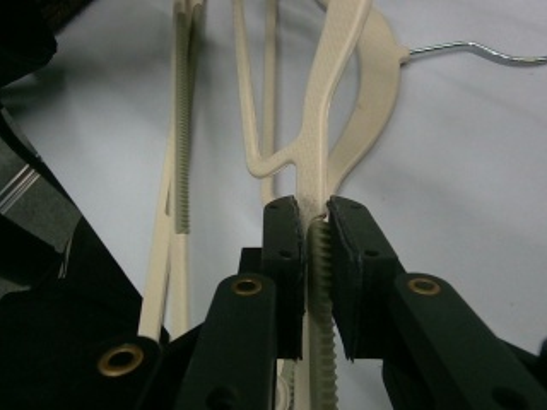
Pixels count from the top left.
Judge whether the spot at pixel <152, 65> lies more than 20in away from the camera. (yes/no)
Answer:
no
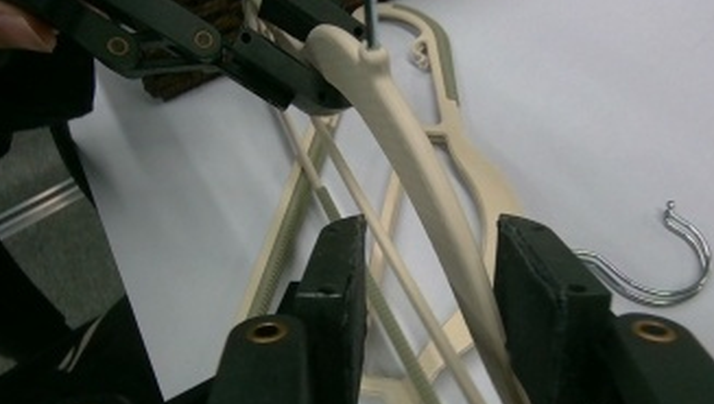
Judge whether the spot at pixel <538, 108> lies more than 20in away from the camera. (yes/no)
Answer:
no
